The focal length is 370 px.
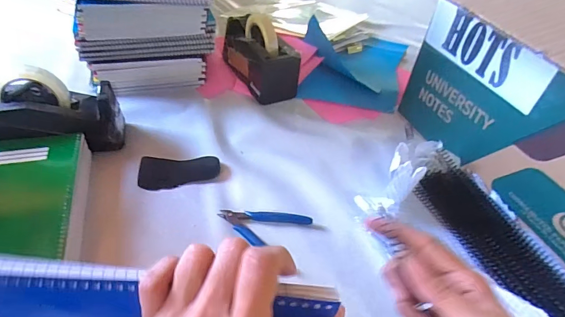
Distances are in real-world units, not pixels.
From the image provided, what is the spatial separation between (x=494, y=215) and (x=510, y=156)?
0.258ft

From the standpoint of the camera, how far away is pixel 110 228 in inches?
18.40

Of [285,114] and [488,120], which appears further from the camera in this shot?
[285,114]

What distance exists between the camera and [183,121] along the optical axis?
0.645m

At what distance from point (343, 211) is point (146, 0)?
459 millimetres

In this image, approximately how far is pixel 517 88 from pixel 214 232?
0.415 m

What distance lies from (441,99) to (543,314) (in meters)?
0.337

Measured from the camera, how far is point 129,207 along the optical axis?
19.53 inches

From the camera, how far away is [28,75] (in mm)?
503

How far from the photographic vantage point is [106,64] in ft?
2.179

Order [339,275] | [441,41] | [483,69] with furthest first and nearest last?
[441,41]
[483,69]
[339,275]

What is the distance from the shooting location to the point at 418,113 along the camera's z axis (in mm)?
651

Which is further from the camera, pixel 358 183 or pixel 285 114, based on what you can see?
pixel 285 114

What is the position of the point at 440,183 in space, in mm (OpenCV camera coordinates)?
(229, 39, 564)

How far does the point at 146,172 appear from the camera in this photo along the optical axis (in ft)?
1.778

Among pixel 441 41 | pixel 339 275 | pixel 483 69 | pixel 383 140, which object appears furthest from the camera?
pixel 383 140

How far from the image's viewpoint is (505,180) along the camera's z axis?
52.1 centimetres

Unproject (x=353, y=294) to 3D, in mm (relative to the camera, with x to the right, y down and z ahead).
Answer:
(81, 158, 428)

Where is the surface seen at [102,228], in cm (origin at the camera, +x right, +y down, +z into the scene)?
(-23.9, 9.3, 46.5)

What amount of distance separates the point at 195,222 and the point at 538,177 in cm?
43.2

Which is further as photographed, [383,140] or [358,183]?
[383,140]

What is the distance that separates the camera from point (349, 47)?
33.74 inches

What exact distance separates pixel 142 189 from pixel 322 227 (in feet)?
0.866
